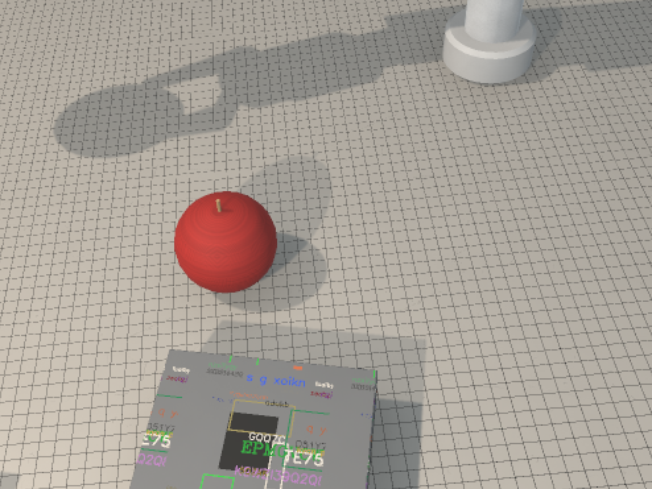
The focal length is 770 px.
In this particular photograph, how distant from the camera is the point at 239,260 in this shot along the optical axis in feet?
1.71

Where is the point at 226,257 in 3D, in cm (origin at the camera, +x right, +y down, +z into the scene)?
(-6.7, 0.9, 51.9)

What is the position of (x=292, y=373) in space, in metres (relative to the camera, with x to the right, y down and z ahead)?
(-0.021, 0.080, 0.480)

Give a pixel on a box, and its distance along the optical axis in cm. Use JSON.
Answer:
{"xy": [252, 479], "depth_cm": 43.8}

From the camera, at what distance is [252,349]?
536 millimetres

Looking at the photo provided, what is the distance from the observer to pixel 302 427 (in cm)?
45.7

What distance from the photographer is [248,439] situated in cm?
45.3

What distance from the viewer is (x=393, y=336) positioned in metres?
0.54

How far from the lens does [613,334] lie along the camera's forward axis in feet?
1.76

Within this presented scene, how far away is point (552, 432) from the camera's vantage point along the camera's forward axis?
0.49 m

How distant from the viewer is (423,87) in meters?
0.71
